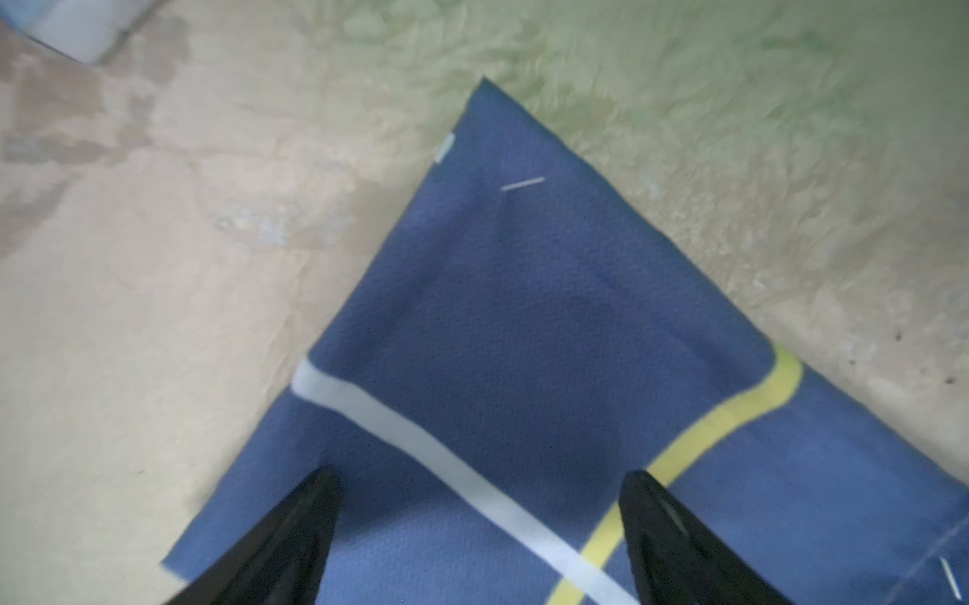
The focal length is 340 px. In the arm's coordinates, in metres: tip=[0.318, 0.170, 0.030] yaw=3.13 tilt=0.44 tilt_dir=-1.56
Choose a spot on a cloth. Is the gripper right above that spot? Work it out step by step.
Cloth: at (530, 358)
Where the gripper would land: (481, 471)
Error right in the picture ≈ 0.015 m
Error up in the picture ≈ 0.034 m
Picture right, in the arm's axes = (cos(yaw), sin(yaw)) = (cos(3.13), sin(3.13)) = (-1.000, 0.012)
Picture up, in the arm's axes = (-sin(yaw), cos(yaw)) = (-0.012, -1.000)
Move = error right × picture right + error up × picture up = 0.015 × (-1.000, 0.012) + 0.034 × (-0.012, -1.000) = (-0.015, -0.034) m
Goal = tip + move = (0.318, 0.170) + (-0.015, -0.034) = (0.303, 0.136) m
Length of the move = √((-0.015)² + (-0.034)²) = 0.037 m
Lined up (within 0.02 m)? 0.037 ≥ 0.02, so no
